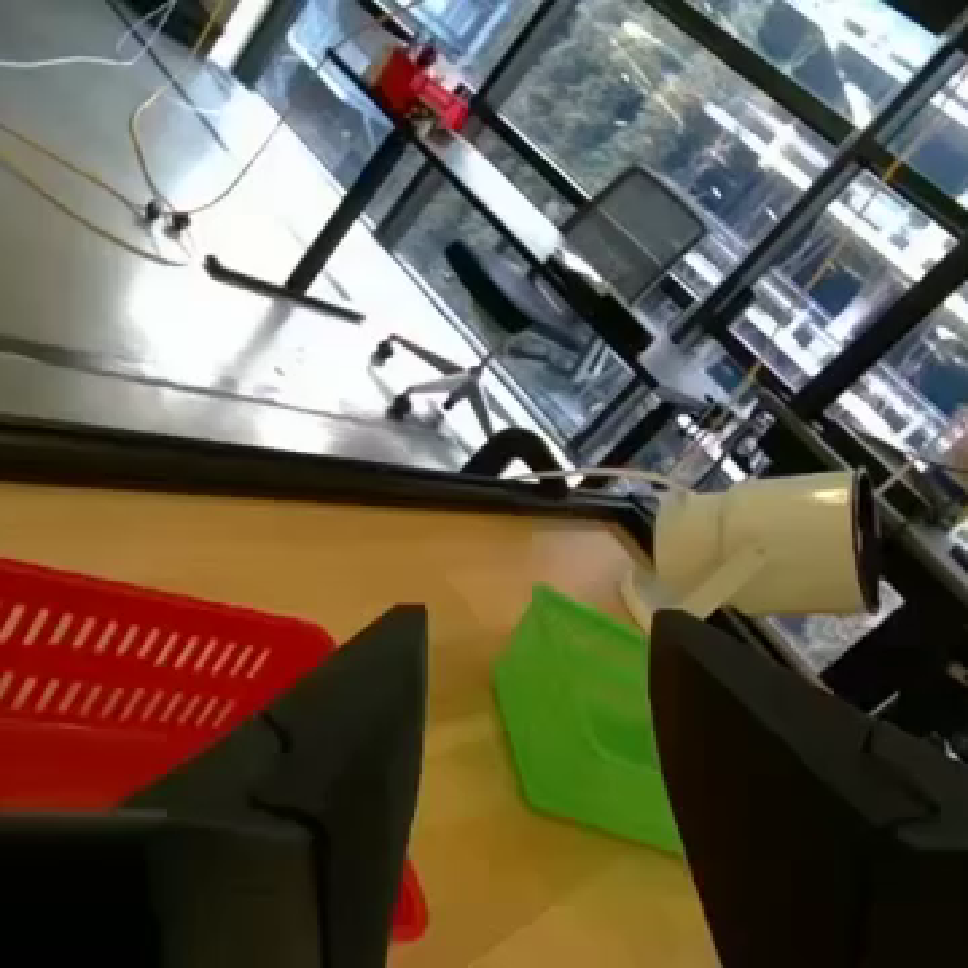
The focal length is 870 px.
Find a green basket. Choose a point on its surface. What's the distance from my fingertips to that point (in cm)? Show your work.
Where the fingertips would meet: pixel (535, 644), depth ≈ 11.0 cm
Green basket: pixel (574, 662), depth ≈ 46.6 cm
Ahead = object depth − fingertip depth = 46.6 − 11.0 = 35.6 cm
Right of the fingertips ≈ 5.4 cm
Down from the fingertips ≈ 7.2 cm
Total distance = √(ahead² + right² + down²) = √(35.6² + 5.4² + 7.2²) = 36.7 cm
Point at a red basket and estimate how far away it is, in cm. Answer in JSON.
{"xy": [30, 684], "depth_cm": 26.5}
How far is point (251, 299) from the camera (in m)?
2.92
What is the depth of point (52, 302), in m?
2.13
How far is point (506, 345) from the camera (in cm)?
301.2
